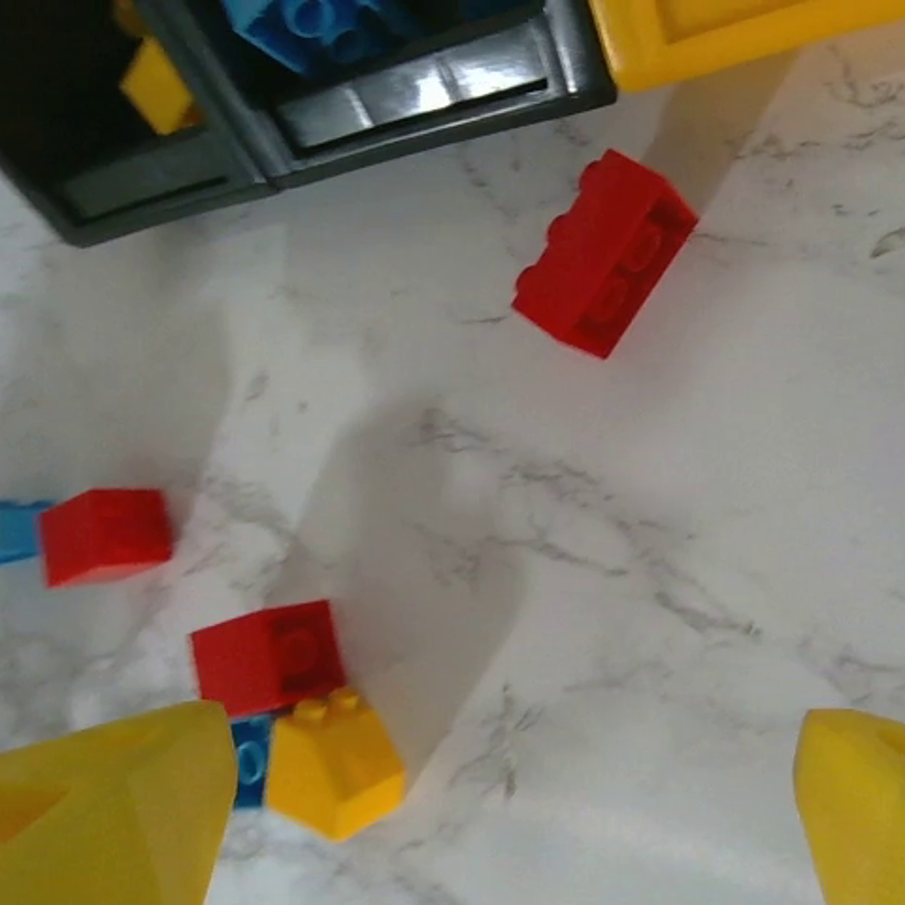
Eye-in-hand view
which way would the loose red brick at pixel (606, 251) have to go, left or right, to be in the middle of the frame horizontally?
left

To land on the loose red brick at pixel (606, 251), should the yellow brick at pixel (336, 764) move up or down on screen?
up

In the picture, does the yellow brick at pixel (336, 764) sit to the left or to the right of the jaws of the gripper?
left

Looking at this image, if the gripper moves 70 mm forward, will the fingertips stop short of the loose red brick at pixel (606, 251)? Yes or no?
yes

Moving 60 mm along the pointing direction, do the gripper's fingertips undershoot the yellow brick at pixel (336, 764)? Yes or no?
yes

